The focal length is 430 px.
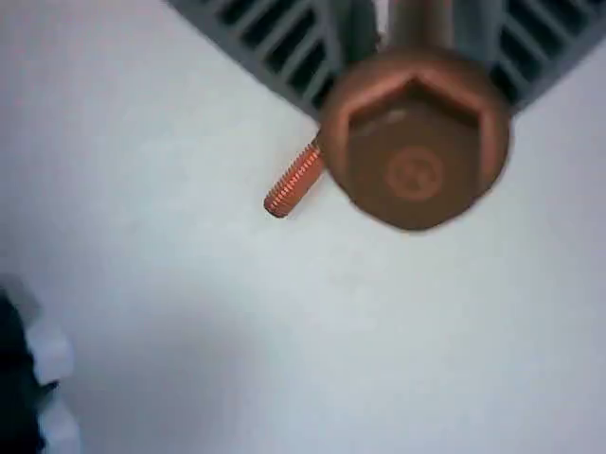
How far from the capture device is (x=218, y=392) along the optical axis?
0.29 meters

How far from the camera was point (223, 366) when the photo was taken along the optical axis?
0.957ft

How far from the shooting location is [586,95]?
33.5cm

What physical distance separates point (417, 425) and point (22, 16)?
17.79 inches

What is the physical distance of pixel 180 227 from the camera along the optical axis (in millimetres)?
320

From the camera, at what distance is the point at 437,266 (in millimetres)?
304

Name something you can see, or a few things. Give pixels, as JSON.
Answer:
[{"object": "copper bolt", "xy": [414, 152]}]

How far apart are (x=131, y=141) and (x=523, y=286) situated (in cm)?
30.9

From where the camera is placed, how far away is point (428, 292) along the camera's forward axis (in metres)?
0.30

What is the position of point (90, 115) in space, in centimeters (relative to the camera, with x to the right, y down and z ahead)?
(-16.2, -8.5, 34.7)

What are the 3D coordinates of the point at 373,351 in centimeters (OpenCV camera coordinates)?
(5.4, 8.7, 29.0)

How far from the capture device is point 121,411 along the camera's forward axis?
0.939ft

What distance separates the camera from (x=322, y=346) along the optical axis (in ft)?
0.96

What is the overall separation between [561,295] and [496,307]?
4.5cm

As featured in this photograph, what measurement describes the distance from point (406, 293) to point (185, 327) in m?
0.16
